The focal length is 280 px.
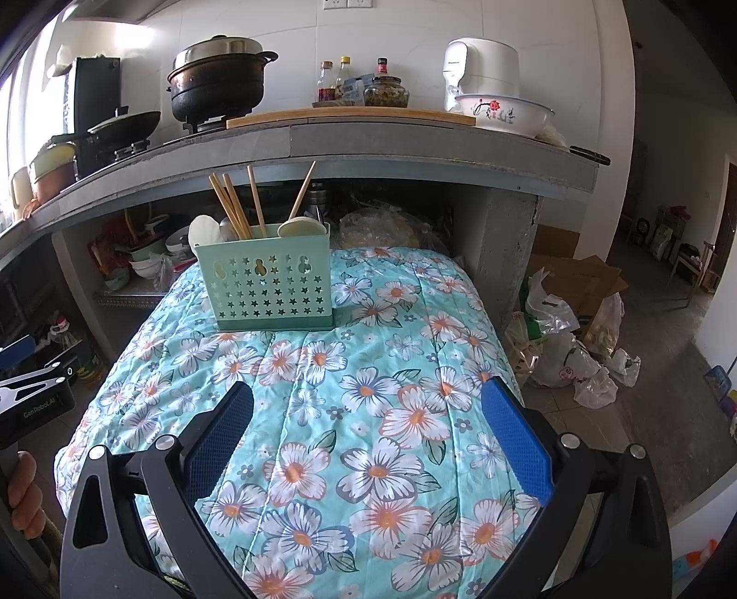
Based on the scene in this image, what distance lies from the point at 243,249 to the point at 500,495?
397 mm

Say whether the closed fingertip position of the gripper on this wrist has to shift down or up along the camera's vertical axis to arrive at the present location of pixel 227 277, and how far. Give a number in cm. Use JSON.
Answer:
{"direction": "up", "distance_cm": 7.3}

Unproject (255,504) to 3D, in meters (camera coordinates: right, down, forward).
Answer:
(-0.101, 0.185, 0.199)

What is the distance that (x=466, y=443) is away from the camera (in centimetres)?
24.6

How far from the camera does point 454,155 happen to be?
0.421m

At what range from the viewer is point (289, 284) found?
1.209 feet

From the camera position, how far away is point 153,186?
44.0 centimetres

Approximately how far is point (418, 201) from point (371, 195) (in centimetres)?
16.7

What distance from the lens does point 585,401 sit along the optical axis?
80.2cm

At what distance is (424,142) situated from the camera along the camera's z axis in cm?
41.1

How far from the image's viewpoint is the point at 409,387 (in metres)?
0.307

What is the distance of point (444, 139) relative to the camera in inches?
15.97

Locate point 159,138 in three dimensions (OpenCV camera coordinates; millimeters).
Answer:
(-905, -729, 835)

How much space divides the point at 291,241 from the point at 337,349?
0.489 feet

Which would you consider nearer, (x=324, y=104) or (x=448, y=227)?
(x=324, y=104)

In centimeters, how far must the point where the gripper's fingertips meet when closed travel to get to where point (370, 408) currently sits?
17.7

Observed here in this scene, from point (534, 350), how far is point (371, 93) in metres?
0.906

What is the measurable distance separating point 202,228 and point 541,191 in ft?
2.095

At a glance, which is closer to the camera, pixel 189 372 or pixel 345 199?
pixel 189 372

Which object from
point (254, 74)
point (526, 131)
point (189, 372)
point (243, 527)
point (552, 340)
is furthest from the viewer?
point (552, 340)

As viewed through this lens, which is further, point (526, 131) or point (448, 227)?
point (448, 227)

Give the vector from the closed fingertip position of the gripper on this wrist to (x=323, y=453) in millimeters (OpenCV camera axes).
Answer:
(-42, 111, 121)

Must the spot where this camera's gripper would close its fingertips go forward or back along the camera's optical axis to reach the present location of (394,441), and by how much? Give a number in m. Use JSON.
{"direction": "forward", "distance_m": 0.128}

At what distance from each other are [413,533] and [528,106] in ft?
2.131

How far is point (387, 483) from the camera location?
223mm

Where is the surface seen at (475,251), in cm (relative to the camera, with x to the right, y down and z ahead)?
(25.3, -12.1, 61.2)

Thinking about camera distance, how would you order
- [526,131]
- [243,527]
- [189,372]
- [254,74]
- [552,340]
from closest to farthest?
[243,527], [189,372], [526,131], [254,74], [552,340]
